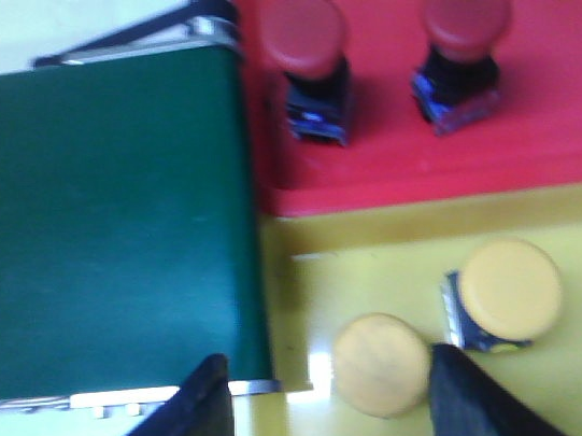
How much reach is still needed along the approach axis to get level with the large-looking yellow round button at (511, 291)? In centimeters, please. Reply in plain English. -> The forward distance from the fingertips along the gripper's axis to the large-looking yellow round button at (511, 291) is 8.4 cm.
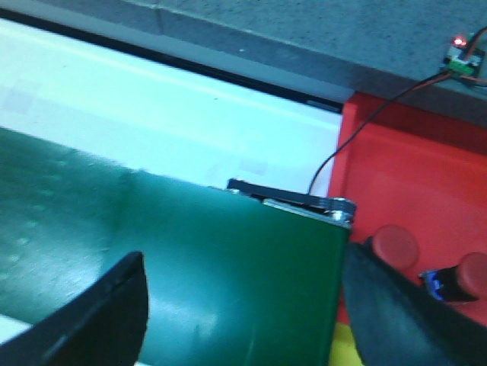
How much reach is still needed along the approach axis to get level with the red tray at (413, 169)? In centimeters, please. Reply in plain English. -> The forward distance from the fingertips along the gripper's axis to the red tray at (413, 169) is 30.2 cm.
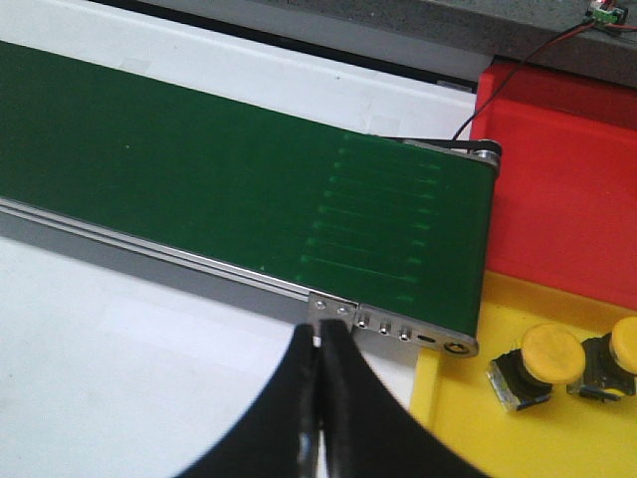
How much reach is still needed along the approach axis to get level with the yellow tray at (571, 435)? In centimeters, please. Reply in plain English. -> The forward distance from the fingertips along the gripper's axis to the yellow tray at (571, 435) is 17.9 cm.
